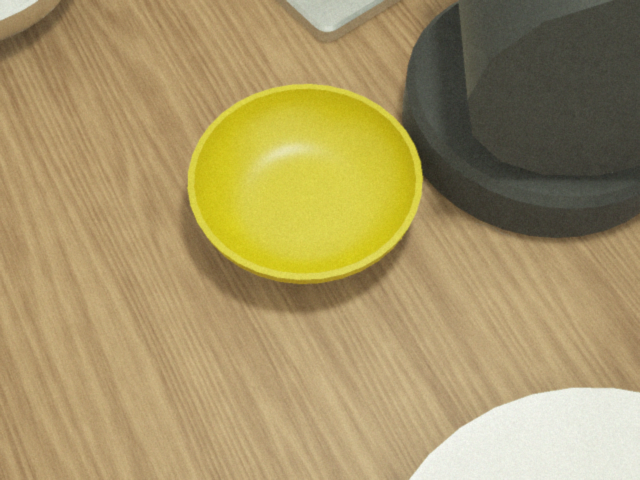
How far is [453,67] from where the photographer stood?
0.42 metres

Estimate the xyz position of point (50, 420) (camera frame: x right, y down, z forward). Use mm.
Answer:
(-118, 79, 364)

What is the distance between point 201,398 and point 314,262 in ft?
0.27

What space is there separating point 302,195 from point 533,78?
13.7 centimetres

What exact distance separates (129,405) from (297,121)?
0.16 m

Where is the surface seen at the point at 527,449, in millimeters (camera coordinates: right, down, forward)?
(86, 87, 345)

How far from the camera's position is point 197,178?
1.299 ft

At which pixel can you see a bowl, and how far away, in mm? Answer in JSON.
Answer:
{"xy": [305, 183], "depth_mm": 420}

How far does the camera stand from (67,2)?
0.49m

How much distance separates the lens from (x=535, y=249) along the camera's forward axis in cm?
40.5

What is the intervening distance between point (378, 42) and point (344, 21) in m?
0.02

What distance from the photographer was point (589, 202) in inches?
14.96

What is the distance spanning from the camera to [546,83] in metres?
0.32

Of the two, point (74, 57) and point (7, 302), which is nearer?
point (7, 302)

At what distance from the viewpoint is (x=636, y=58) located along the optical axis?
0.31 meters

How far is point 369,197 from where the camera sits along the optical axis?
0.41 m

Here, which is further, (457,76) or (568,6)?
(457,76)

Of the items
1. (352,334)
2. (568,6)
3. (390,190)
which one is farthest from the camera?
(390,190)
